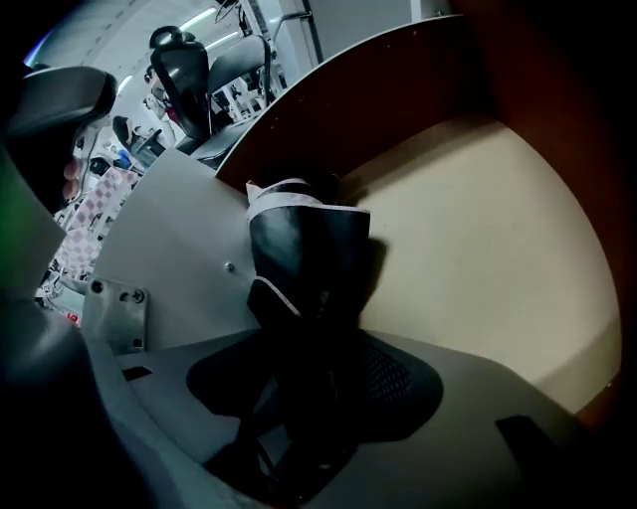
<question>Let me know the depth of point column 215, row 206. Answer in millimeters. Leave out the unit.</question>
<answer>113</answer>
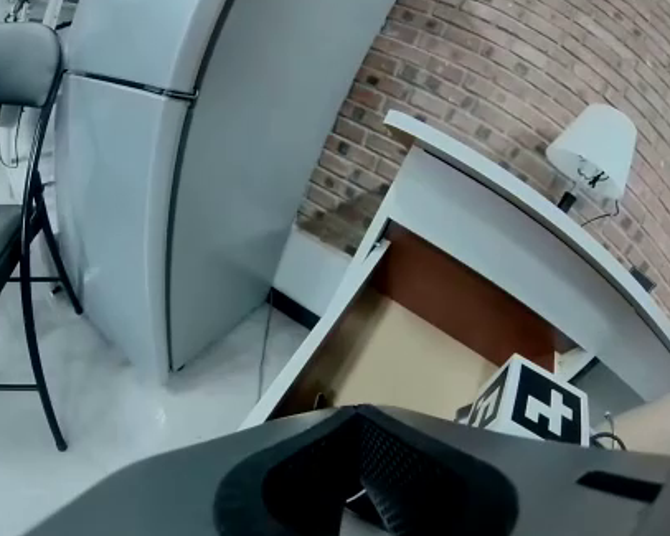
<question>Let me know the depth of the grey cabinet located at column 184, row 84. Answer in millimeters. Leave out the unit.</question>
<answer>256</answer>
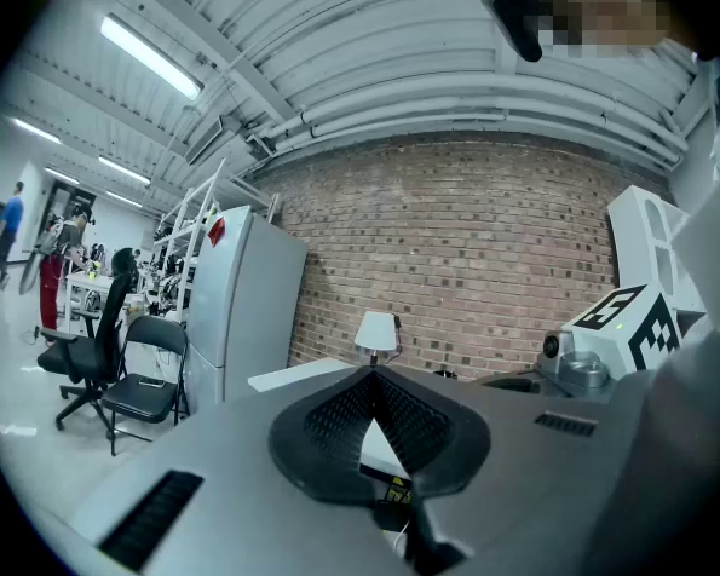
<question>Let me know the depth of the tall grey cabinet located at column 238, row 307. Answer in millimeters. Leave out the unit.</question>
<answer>867</answer>
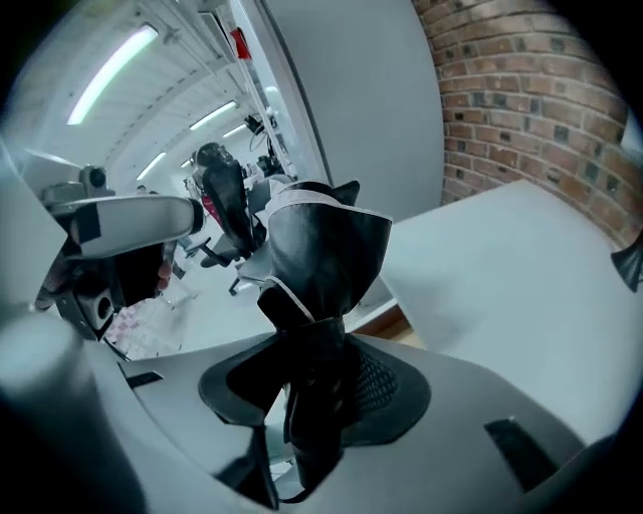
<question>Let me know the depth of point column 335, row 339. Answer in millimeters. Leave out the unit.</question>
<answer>90</answer>
